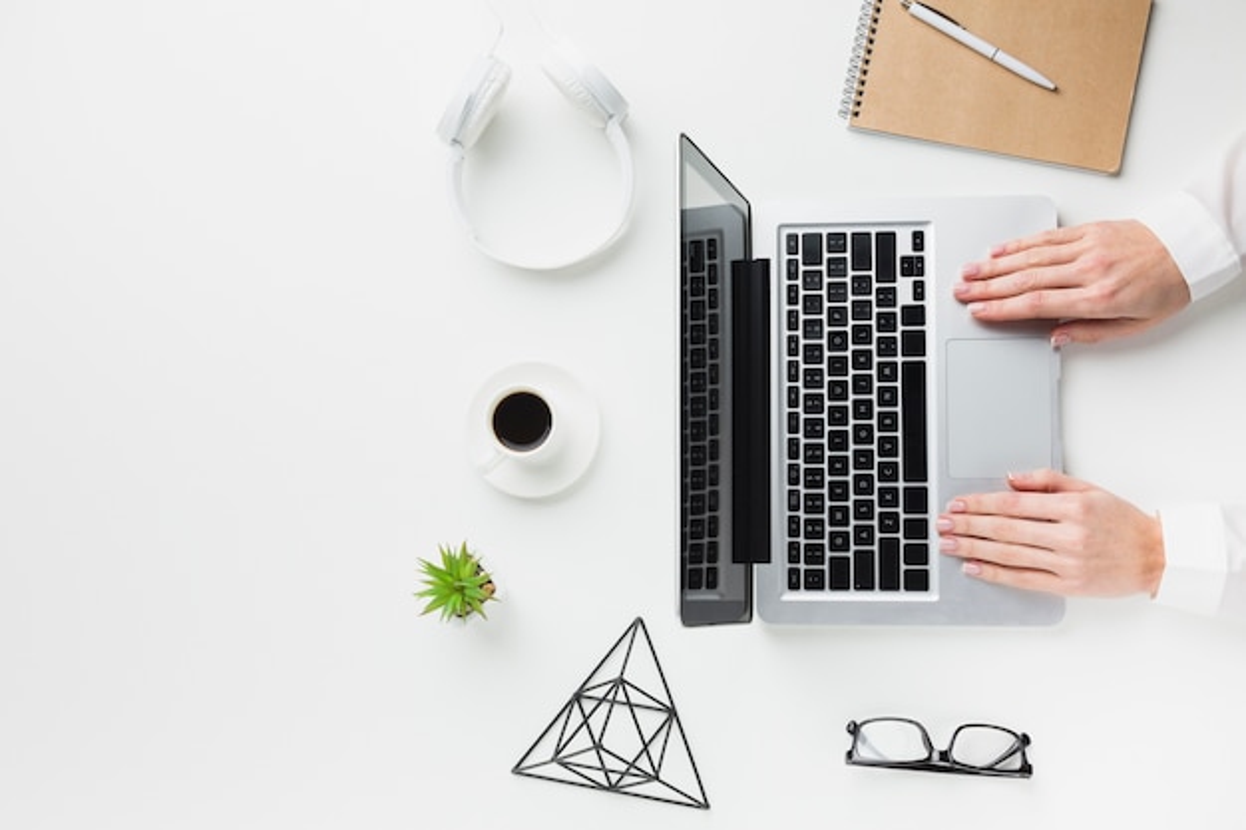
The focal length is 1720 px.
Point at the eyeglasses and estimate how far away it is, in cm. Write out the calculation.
Pixel: (928, 759)
Edges: (852, 741), (1024, 755)
Apparent size = √((1024 − 852)² + (755 − 741)²) = 173 px
Physical size ≈ 13.3 cm
Depth = focal length × physical size ÷ apparent size = 1720 × 13.3 ÷ 173 = 132.2 cm
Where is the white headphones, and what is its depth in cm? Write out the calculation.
Pixel: (578, 94)
Edges: (498, 26), (592, 255)
Apparent size = √((592 − 498)² + (255 − 26)²) = 248 px
Physical size ≈ 19.3 cm
Depth = focal length × physical size ÷ apparent size = 1720 × 19.3 ÷ 248 = 133.9 cm
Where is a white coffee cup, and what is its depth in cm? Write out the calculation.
Pixel: (532, 430)
Edges: (518, 494), (548, 365)
Apparent size = √((548 − 518)² + (494 − 365)²) = 132 px
Physical size ≈ 10.5 cm
Depth = focal length × physical size ÷ apparent size = 1720 × 10.5 ÷ 132 = 136.8 cm
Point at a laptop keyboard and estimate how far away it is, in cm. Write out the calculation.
Pixel: (856, 411)
Edges: (852, 231), (860, 590)
Apparent size = √((860 − 852)² + (590 − 231)²) = 359 px
Physical size ≈ 27.5 cm
Depth = focal length × physical size ÷ apparent size = 1720 × 27.5 ÷ 359 = 131.8 cm
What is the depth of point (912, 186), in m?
1.351
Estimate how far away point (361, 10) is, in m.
1.410
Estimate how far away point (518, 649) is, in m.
1.380
